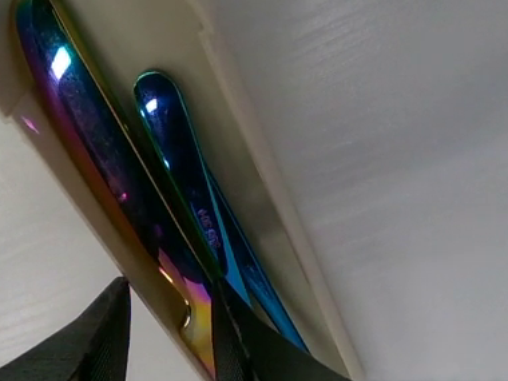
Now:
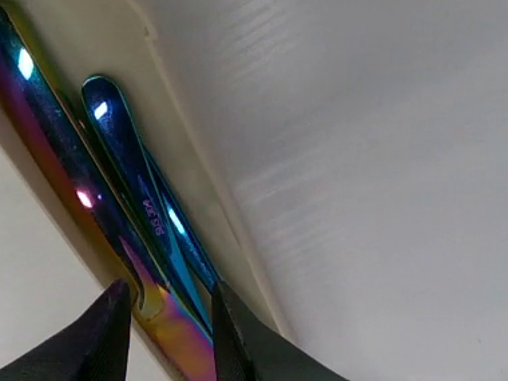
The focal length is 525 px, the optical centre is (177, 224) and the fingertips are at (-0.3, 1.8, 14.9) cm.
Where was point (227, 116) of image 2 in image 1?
[301, 127]
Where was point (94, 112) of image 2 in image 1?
[147, 113]
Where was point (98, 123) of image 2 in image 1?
[151, 125]
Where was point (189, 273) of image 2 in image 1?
[246, 292]
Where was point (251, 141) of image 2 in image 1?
[327, 156]
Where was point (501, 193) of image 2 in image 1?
out of view
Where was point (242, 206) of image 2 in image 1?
[309, 226]
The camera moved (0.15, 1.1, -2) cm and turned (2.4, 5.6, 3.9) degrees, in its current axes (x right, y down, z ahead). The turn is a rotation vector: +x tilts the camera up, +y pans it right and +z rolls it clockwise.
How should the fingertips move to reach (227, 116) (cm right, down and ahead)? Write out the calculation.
In image 1: (301, 127)
Lens distortion: small
With the camera's turn undone = (301, 127) rotated by (-2.4, -5.6, -3.9) degrees = (241, 145)
Shift in y = 145 - 116 = 29 px
Pixels from centre = 145 - 224 = -79 px
Depth = (focal length * move down - pixels from centre * move ahead) / shift = (525 * 1.1 - (-79) * (-2)) / 29 = (577.5 - 158) / 29 = 419.5 / 29 = 14.5 cm
Right of the camera = (x - centre x) * depth / focal length = (227 - 177) * 14.5 / 525 = 1.4 cm
Down from the camera = (y - centre y) * depth / focal length = (116 - 224) * 14.5 / 525 = -3.0 cm
From the fingertips = (right, down, depth) - fingertips = (1.4, -3.0, 14.5) - (-0.3, 1.8, 14.9) = (1.7, -4.8, -0.4) cm
Between the fingers? no
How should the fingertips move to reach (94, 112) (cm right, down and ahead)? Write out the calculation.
In image 1: (147, 113)
Lens distortion: small
With the camera's turn undone = (147, 113) rotated by (-2.4, -5.6, -3.9) degrees = (89, 139)
Shift in y = 139 - 112 = 27 px
Pixels from centre = 139 - 224 = -85 px
Depth = (focal length * move down - pixels from centre * move ahead) / shift = (525 * 1.1 - (-85) * (-2)) / 27 = (577.5 - 170) / 27 = 407.5 / 27 = 15.1 cm
Right of the camera = (x - centre x) * depth / focal length = (94 - 177) * 15.1 / 525 = -2.4 cm
Down from the camera = (y - centre y) * depth / focal length = (112 - 224) * 15.1 / 525 = -3.2 cm
From the fingertips = (right, down, depth) - fingertips = (-2.4, -3.2, 15.1) - (-0.3, 1.8, 14.9) = (-2.1, -5.0, 0.2) cm
Between the fingers? no
